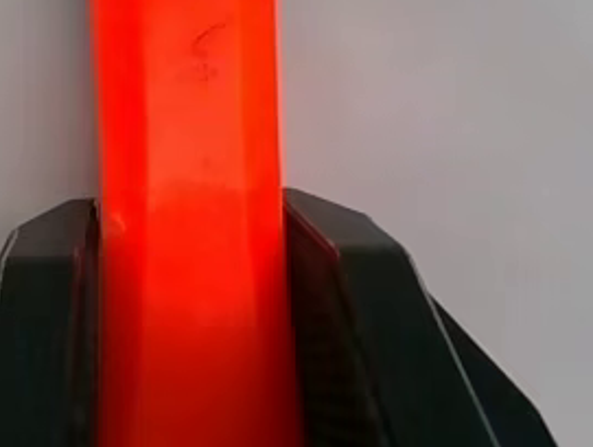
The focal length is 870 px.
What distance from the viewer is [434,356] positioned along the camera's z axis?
0.223 ft

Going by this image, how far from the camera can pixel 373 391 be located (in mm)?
65

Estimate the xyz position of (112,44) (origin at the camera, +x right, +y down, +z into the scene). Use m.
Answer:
(-0.019, -0.018, 0.086)

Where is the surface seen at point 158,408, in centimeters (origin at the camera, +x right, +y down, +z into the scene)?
(-1.3, 1.7, 8.1)

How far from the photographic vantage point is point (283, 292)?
86mm

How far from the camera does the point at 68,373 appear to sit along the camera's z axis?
0.204 feet

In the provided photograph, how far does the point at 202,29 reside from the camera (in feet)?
0.281

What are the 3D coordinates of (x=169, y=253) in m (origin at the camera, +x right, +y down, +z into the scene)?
(-0.012, 0.003, 0.082)

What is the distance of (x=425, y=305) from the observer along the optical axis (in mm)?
72

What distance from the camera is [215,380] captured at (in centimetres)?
8.2

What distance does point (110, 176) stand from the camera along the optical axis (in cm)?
8.5

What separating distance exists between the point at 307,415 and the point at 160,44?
0.125 feet

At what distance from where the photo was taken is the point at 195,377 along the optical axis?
8.1 cm
